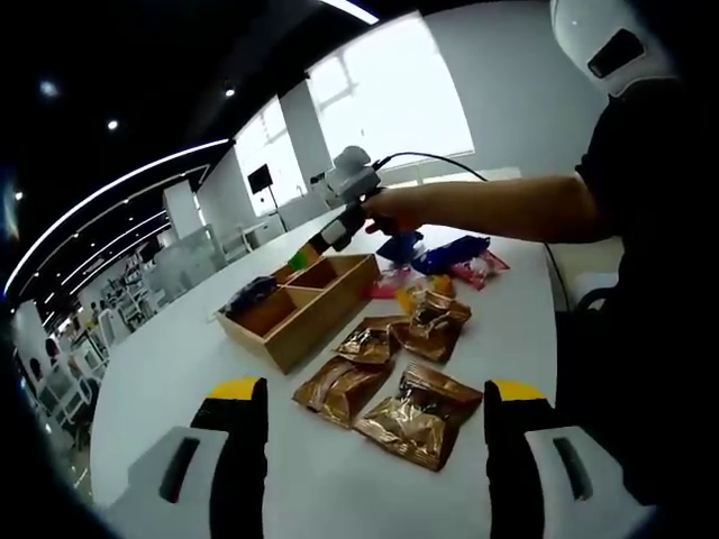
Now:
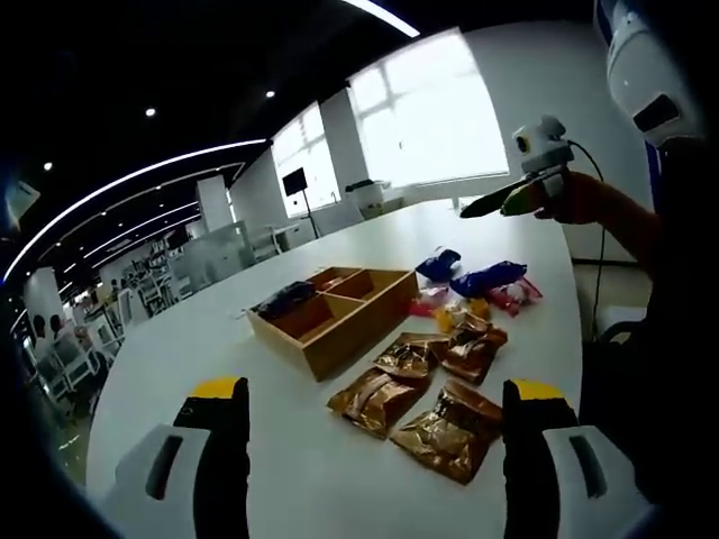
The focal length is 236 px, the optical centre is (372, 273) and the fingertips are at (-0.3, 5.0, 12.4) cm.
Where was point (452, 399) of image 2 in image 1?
[416, 383]
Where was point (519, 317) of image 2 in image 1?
[485, 290]
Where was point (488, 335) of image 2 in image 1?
[450, 312]
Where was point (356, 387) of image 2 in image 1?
[319, 378]
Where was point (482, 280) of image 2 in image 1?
[443, 256]
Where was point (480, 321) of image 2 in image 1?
[442, 299]
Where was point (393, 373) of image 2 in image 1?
[355, 360]
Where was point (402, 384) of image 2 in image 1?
[364, 370]
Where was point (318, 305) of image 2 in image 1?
[281, 299]
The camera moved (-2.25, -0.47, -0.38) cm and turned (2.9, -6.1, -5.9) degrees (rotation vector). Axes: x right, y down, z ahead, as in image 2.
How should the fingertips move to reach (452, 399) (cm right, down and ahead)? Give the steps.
Same point in image 1: (416, 383)
Lens distortion: too large to triangulate
Estimated depth ≈ 15.4 cm
Right of the camera ≈ 6.1 cm
Down from the camera ≈ 9.7 cm
Offset = (right, down, depth) - fingertips = (6.1, 9.7, 15.4) - (-0.3, 5.0, 12.4) = (6.4, 4.7, 3.0) cm
Would closing now pinch that exact spot? no
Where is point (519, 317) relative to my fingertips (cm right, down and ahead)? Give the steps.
Same point in image 1: (485, 290)
Lens distortion: too large to triangulate
Estimated depth ≈ 24.4 cm
Right of the camera ≈ 18.0 cm
Down from the camera ≈ 5.4 cm
Offset = (right, down, depth) - fingertips = (18.0, 5.4, 24.4) - (-0.3, 5.0, 12.4) = (18.3, 0.4, 12.0) cm
Would closing now pinch that exact spot? no
